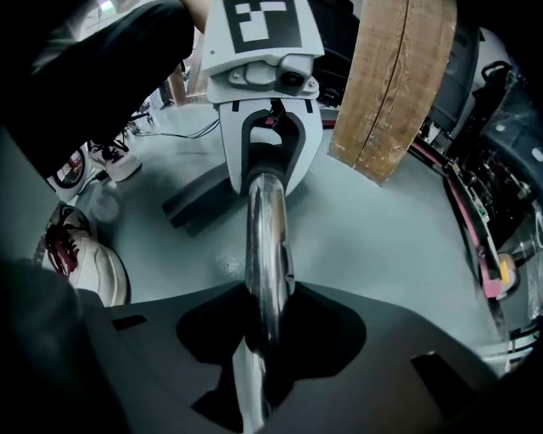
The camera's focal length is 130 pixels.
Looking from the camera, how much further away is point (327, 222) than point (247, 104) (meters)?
Roughly 0.085 metres
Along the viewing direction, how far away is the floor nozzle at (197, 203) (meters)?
Roughly 0.136 metres
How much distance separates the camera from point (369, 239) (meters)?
Roughly 0.164 metres
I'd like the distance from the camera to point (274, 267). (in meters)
Roughly 0.086 metres
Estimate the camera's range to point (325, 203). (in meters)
Roughly 0.199 metres
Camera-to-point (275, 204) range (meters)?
Roughly 0.111 metres
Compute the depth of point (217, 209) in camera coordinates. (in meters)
Roughly 0.186 metres
